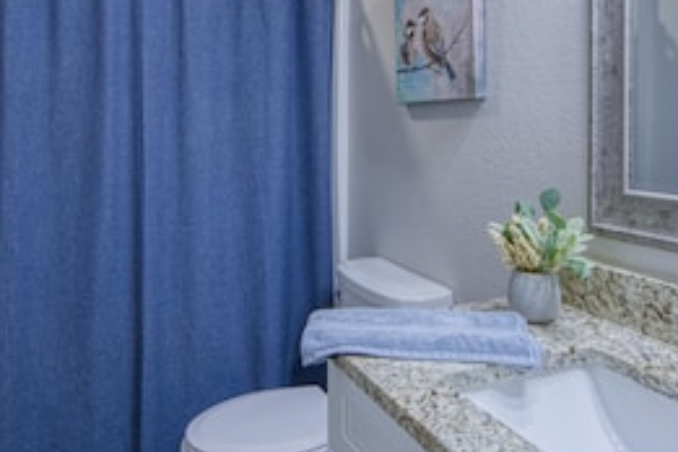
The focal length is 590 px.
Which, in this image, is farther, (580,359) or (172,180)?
(172,180)

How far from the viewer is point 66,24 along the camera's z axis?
1783mm

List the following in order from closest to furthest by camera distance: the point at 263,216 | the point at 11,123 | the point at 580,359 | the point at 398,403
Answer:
the point at 398,403 < the point at 580,359 < the point at 11,123 < the point at 263,216

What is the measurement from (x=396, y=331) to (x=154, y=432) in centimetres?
126

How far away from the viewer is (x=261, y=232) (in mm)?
2096

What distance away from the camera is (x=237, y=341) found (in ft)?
6.90

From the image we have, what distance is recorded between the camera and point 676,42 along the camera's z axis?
3.40 feet

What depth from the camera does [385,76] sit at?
195cm

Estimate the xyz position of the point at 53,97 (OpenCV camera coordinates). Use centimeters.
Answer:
(-90, -42, 180)

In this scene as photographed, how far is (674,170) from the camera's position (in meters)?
1.06

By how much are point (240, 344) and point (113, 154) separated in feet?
2.54

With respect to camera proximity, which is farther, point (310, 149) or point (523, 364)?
point (310, 149)

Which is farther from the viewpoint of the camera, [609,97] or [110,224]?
[110,224]

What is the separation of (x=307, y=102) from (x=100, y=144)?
73cm

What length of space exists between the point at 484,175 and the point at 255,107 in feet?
2.93

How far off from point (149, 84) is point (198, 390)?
103 cm

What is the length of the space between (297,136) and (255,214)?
32cm

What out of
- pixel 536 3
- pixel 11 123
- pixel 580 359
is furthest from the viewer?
pixel 11 123

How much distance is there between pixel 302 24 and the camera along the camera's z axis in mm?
2087

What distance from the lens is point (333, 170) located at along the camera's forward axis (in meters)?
2.21

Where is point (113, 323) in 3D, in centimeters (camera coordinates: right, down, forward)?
(-73, 29, 193)

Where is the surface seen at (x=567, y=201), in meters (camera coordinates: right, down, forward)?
(0.49, -0.07, 1.28)

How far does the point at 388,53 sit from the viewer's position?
192 centimetres
